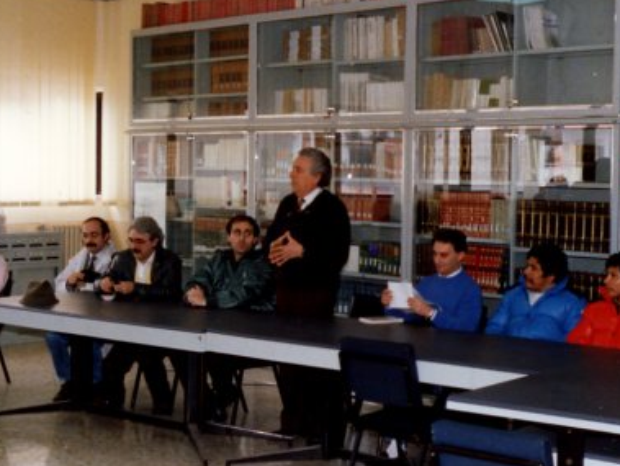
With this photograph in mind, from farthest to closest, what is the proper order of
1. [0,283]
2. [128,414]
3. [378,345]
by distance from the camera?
1. [0,283]
2. [128,414]
3. [378,345]

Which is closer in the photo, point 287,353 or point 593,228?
point 287,353

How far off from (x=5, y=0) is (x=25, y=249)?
2.14 m

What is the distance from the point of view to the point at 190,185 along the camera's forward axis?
9117 mm

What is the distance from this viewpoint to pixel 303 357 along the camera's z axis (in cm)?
490

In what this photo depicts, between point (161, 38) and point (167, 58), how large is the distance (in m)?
0.18

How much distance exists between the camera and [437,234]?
588cm

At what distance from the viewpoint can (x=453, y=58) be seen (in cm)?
731

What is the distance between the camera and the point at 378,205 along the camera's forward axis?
7.81 meters

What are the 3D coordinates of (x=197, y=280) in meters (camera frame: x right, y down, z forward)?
(-0.66, 0.28, 6.48)

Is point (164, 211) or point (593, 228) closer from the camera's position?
point (593, 228)

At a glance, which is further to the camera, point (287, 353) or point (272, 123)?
point (272, 123)

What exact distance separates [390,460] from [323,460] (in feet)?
1.70

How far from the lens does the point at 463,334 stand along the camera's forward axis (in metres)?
5.19

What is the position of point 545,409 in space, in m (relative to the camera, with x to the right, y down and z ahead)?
(0.73, 0.54, 3.42)

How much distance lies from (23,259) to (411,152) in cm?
371

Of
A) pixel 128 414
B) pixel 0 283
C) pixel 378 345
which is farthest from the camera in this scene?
pixel 0 283

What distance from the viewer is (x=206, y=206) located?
9.01 m

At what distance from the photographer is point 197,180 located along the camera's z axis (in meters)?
9.06

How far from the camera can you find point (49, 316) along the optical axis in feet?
19.5

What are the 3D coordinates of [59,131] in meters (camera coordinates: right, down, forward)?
(-2.25, -0.91, 10.01)

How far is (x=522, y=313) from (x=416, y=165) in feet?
6.86

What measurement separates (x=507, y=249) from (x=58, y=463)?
3131 millimetres
